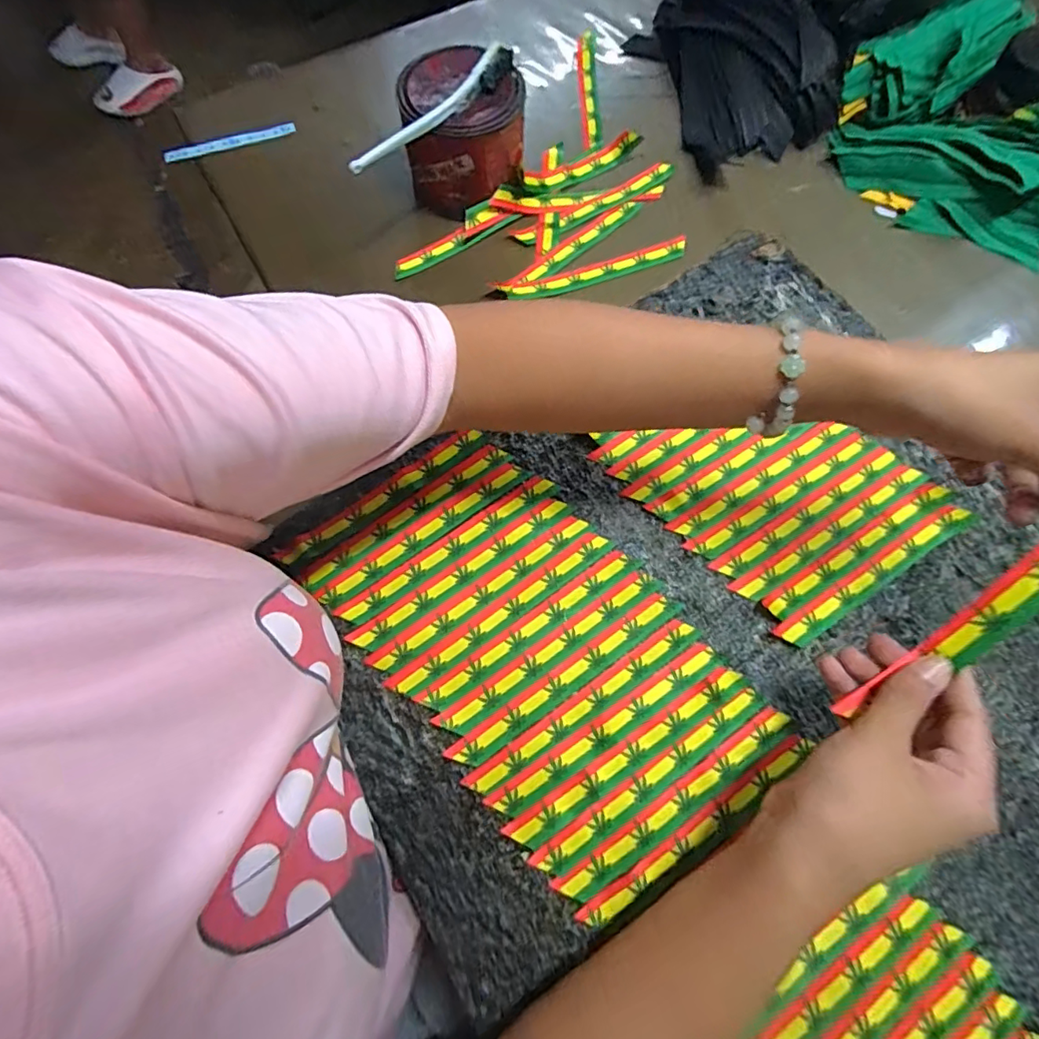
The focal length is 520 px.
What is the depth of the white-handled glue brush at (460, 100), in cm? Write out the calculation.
Opposite edges: (354, 174), (507, 45)
Actual size parallel to the image plane ≈ 15.6 cm
Size in the image = √((507 - 354)² + (174 - 45)²) = 200 px
Distance from the camera = focal length · actual size / size in the image = 520 · 15.6 / 200 = 40.6 cm
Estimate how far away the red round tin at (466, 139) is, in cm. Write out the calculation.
Opposite edges: (460, 44), (460, 220)
Actual size parallel to the image plane ≈ 15.5 cm
Size in the image = 220 - 44 = 176 px
Distance from the camera = focal length · actual size / size in the image = 520 · 15.5 / 176 = 45.8 cm
